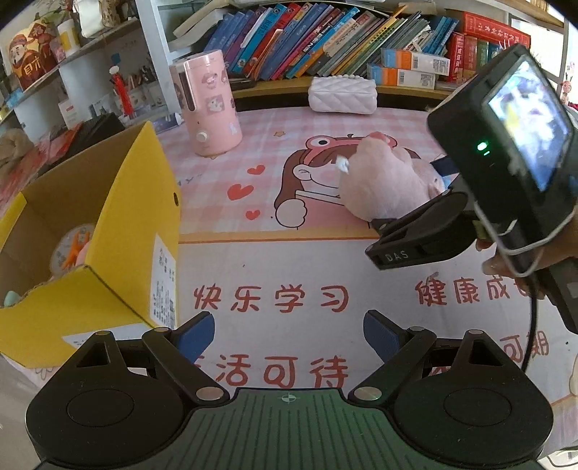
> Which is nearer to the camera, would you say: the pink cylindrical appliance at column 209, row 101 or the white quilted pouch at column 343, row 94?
pink cylindrical appliance
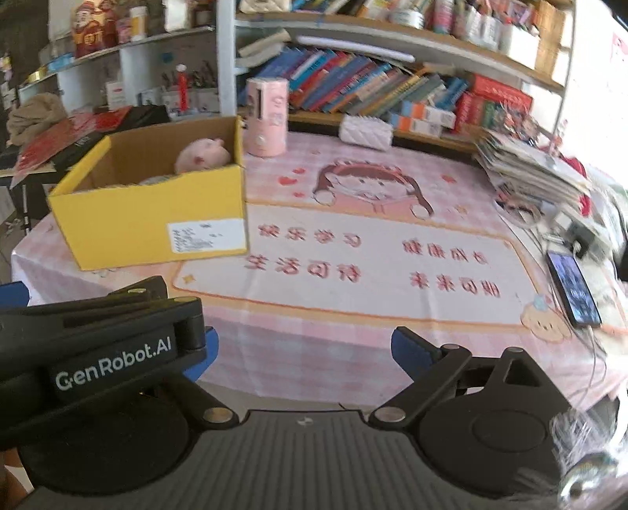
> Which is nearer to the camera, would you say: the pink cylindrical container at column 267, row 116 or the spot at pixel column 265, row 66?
pink cylindrical container at column 267, row 116
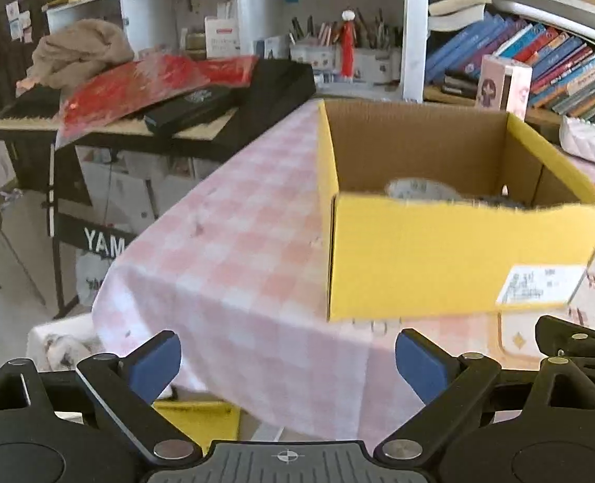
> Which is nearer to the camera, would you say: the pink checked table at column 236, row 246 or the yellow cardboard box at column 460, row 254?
yellow cardboard box
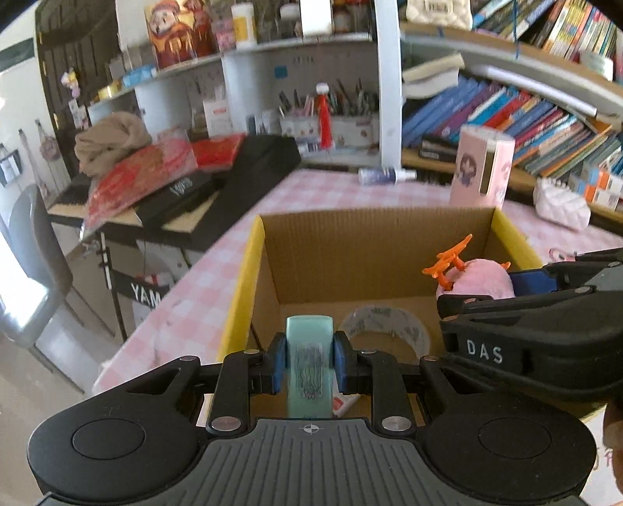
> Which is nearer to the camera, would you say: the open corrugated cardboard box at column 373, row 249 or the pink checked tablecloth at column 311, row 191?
open corrugated cardboard box
